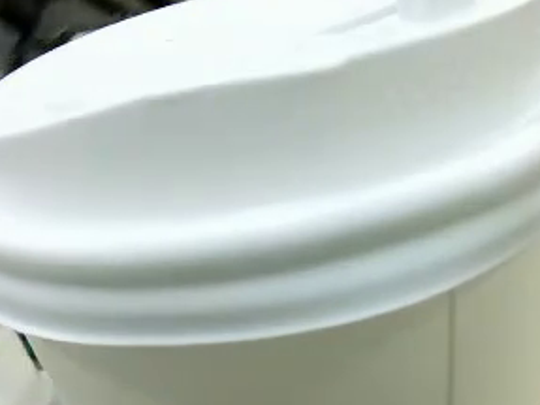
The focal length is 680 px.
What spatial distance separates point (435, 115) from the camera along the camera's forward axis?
61 mm

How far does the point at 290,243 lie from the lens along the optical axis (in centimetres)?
5.9

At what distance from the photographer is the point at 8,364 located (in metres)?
0.738

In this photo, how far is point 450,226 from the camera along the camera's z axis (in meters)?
0.061

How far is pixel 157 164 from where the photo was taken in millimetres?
61

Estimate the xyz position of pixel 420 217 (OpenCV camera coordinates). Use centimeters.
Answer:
(1.3, 0.1, 6.0)

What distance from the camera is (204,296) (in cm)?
6.1

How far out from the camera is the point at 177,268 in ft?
0.198

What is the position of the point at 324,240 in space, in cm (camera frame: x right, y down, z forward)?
(0.5, 0.3, 5.9)

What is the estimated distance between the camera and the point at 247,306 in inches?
2.37

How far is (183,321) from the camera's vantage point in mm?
62

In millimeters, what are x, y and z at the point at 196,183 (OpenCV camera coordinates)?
(-7, -2, 61)
